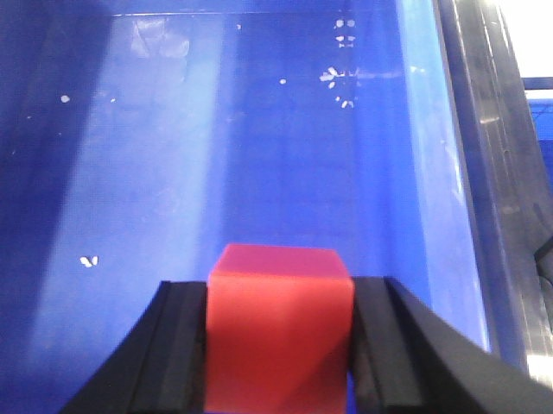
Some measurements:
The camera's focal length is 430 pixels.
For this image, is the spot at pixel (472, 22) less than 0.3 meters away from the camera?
No.
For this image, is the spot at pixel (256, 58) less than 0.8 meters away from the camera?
Yes.
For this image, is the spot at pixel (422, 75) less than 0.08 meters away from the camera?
No.
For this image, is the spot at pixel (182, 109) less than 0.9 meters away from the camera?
Yes.
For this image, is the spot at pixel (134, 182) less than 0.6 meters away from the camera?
Yes.
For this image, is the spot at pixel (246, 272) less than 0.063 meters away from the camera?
No.
